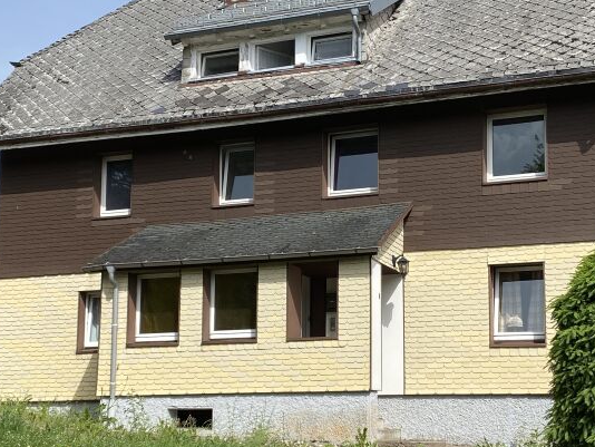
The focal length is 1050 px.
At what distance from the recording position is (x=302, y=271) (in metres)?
18.1

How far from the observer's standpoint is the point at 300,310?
17870 millimetres

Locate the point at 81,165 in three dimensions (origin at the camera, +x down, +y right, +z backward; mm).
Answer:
(-1141, -4302, -21384)

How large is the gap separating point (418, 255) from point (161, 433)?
25.4 ft

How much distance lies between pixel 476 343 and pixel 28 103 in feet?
36.4

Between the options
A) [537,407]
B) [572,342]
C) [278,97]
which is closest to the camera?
[572,342]

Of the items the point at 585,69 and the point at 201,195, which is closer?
the point at 585,69

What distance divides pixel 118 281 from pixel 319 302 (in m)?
3.59

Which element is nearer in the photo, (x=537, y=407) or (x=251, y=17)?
(x=537, y=407)

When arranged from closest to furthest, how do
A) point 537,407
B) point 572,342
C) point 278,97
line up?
point 572,342
point 537,407
point 278,97

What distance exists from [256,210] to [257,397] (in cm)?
393

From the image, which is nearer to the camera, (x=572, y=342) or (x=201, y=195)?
(x=572, y=342)

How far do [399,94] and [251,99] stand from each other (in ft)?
10.3

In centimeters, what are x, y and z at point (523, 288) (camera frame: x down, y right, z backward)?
(109, 381, -1766)

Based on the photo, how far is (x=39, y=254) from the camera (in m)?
21.4

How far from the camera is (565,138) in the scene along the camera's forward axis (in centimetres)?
1753

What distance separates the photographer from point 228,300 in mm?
18596

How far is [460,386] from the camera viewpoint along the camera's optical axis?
1729cm

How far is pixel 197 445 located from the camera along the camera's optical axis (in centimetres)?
1060

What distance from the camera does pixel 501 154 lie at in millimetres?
18283

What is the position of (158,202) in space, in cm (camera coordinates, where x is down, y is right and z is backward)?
(-40, -268, -2060)

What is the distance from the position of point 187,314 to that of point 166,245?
55.3 inches

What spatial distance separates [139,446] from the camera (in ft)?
32.2
